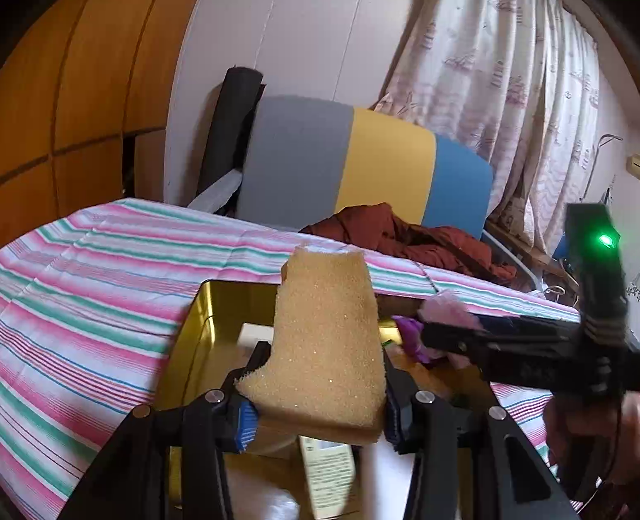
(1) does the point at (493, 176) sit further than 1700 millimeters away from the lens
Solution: no
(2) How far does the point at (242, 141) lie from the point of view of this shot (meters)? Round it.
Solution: 0.97 meters
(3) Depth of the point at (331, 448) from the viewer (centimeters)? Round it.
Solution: 13 centimeters
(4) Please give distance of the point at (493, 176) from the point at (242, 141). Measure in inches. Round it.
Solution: 51 inches
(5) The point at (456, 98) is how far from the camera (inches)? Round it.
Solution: 38 inches
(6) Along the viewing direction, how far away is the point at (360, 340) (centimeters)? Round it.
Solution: 10 centimeters
